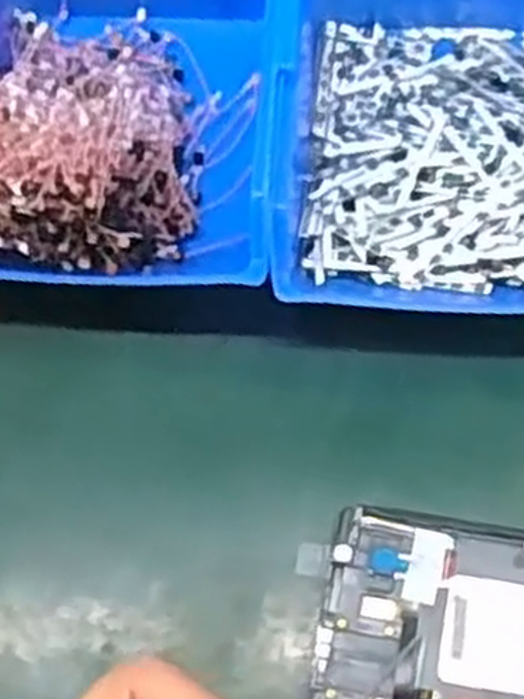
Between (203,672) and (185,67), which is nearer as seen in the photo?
(203,672)

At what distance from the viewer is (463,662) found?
29.6 cm

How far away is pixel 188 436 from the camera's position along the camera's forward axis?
1.176ft

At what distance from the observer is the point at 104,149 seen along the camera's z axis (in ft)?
1.141

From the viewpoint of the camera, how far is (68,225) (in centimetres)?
32.3

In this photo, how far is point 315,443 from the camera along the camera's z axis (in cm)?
35.1

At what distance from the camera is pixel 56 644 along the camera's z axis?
335 millimetres

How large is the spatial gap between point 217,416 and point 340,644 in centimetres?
9.5

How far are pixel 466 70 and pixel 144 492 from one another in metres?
0.198

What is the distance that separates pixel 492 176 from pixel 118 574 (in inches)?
7.41

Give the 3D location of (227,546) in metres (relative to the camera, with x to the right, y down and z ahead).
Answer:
(-0.012, 0.068, 0.346)

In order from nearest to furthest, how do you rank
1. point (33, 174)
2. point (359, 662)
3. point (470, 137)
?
1. point (359, 662)
2. point (33, 174)
3. point (470, 137)

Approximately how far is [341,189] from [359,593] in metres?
0.141

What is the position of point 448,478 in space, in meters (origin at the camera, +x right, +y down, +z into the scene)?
(0.063, 0.044, 0.341)

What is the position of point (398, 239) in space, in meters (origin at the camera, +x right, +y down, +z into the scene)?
(0.047, -0.037, 0.355)

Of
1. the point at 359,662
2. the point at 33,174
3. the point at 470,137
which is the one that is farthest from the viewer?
the point at 470,137

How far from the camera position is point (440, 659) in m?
0.297

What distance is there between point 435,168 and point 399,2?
0.080 meters

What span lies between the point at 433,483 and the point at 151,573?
101 millimetres

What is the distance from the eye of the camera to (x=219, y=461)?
0.355 metres

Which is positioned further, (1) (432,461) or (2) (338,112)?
(2) (338,112)

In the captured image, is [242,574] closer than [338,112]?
Yes

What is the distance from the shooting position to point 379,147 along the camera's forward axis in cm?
36.9
